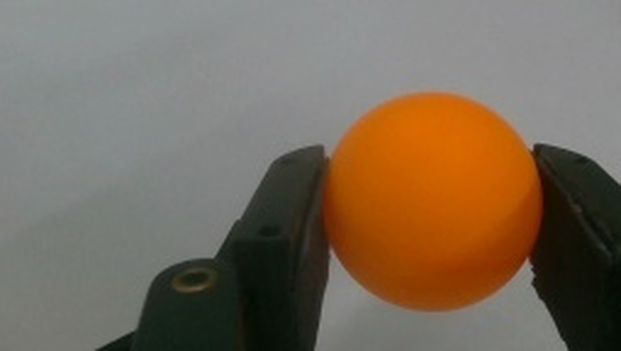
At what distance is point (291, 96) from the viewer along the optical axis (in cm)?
21.8

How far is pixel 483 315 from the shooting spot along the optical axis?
0.182 metres

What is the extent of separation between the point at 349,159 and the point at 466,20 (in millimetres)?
201

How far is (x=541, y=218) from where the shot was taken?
84mm

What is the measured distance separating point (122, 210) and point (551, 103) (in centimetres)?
18.7

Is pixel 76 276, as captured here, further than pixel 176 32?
No

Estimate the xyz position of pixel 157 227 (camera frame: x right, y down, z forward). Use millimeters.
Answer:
(-50, 17, 185)

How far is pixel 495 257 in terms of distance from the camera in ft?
0.250

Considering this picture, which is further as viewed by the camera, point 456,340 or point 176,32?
point 176,32

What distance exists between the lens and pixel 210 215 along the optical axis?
0.620 ft

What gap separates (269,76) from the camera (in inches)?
8.70

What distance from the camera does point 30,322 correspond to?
16.6 cm

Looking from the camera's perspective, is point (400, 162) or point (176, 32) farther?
point (176, 32)

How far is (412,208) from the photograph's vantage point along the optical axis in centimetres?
7.1

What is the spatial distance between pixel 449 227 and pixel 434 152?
1.1 cm

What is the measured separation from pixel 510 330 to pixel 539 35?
0.507ft

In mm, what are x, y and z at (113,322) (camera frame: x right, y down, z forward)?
(-58, 44, 169)

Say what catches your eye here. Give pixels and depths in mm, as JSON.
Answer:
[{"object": "orange ball", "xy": [429, 201], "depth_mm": 70}]
